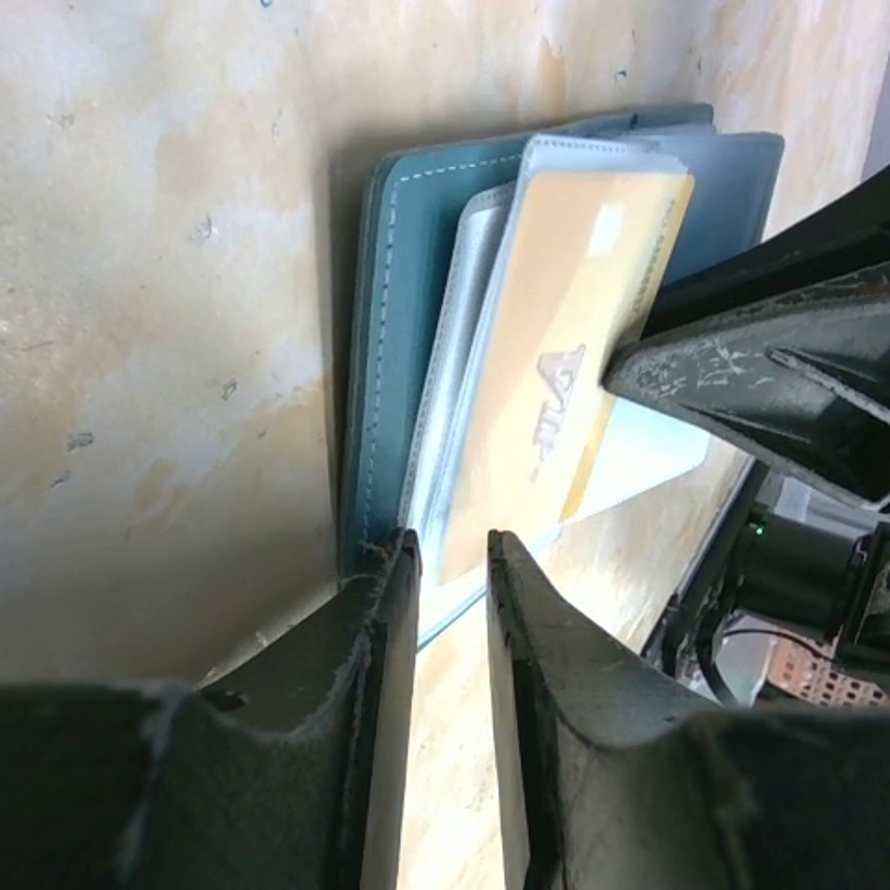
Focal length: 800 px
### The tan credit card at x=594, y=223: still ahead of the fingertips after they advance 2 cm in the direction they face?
Yes.

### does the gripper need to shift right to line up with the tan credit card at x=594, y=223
Yes.

